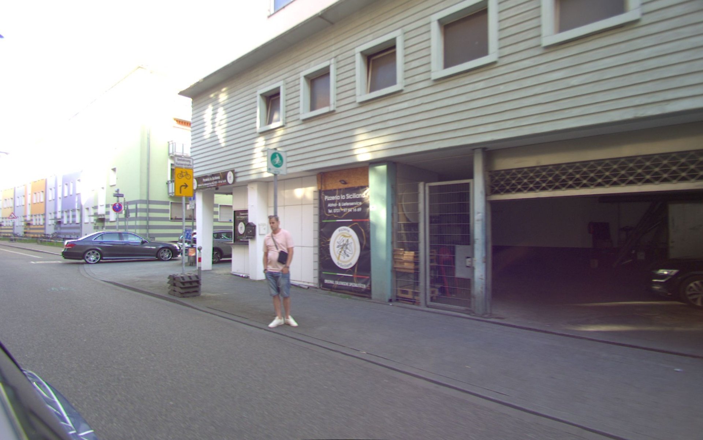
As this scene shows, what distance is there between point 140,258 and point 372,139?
14.2 meters

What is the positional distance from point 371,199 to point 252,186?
15.2ft

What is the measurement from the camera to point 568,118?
541 centimetres

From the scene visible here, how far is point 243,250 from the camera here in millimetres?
12085

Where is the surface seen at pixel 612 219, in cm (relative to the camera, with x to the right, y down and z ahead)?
(1074, 3, 1473)

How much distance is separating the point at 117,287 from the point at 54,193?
138 feet

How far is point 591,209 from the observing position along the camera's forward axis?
14.6m

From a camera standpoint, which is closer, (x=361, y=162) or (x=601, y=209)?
(x=361, y=162)

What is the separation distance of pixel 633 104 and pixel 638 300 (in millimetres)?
5000

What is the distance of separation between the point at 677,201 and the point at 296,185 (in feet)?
42.2

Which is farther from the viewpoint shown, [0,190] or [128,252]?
[0,190]

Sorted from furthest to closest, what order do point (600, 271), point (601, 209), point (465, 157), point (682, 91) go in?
1. point (601, 209)
2. point (600, 271)
3. point (465, 157)
4. point (682, 91)

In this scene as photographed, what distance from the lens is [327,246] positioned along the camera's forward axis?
30.0 ft

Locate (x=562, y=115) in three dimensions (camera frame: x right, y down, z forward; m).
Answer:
(3.25, -1.50, 5.48)

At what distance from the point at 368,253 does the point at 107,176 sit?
2902cm

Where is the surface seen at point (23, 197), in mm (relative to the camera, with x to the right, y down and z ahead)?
(-44949, -2918, 50894)

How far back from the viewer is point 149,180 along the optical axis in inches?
995

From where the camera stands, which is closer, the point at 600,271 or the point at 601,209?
the point at 600,271

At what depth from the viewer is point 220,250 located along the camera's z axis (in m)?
16.6

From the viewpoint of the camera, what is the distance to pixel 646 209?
14.6 metres

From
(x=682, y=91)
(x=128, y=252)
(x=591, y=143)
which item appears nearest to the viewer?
(x=682, y=91)

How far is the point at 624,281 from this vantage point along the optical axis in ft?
34.9

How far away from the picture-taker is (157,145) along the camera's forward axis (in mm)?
25795
